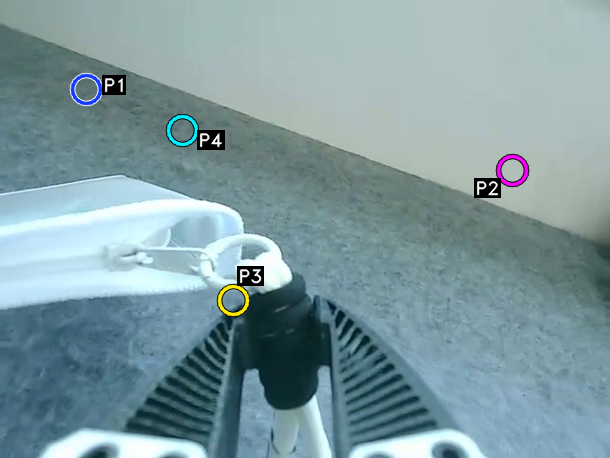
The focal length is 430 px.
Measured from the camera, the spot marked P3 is 308 mm away.
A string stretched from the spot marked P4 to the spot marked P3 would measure 225 mm.
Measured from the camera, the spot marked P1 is 446 mm away.
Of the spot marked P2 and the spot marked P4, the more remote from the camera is the spot marked P2.
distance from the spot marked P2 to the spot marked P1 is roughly 490 mm
